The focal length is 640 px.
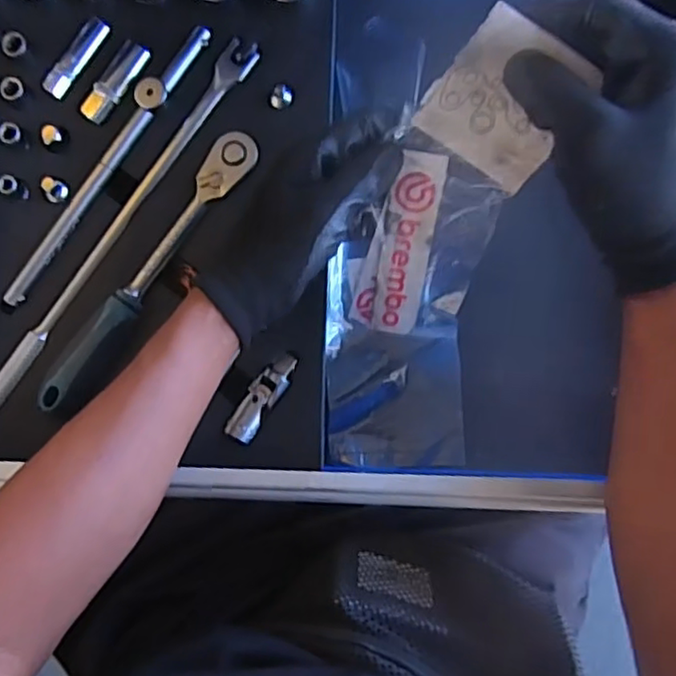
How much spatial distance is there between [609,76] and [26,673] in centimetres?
44.3

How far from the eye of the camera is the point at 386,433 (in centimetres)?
48.4

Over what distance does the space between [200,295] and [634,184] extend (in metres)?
0.24

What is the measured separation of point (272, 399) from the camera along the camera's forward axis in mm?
452

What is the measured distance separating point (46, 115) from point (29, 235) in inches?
3.57

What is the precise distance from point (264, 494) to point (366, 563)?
0.268ft

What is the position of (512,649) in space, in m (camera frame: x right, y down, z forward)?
(0.108, 0.196, 0.403)

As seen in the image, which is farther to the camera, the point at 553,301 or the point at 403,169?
the point at 553,301

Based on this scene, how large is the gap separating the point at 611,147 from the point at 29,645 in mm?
397

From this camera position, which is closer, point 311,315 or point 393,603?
point 393,603

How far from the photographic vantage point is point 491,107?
39.6cm

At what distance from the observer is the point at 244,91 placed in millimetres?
480

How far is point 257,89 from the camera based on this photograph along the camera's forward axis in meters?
0.48

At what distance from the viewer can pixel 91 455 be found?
351 millimetres

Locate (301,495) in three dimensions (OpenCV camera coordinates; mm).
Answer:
(-25, 103, 409)

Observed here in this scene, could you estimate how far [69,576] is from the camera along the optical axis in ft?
1.11

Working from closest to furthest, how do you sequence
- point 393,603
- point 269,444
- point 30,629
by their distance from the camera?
point 30,629
point 393,603
point 269,444

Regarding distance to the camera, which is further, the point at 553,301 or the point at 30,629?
the point at 553,301

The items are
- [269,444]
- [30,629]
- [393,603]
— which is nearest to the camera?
[30,629]

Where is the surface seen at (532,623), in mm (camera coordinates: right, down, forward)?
(125, 186, 420)

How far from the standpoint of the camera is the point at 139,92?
47.0 centimetres

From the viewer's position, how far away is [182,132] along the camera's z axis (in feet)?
1.55

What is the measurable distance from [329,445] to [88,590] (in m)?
0.20
